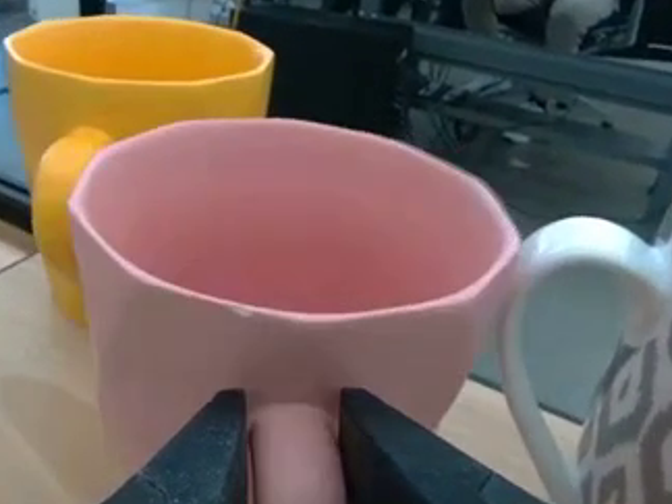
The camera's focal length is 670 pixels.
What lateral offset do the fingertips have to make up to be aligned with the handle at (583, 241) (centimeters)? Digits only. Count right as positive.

6.2

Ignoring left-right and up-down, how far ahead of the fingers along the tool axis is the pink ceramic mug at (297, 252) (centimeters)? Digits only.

7.3

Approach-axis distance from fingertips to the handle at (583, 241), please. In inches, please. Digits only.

1.6

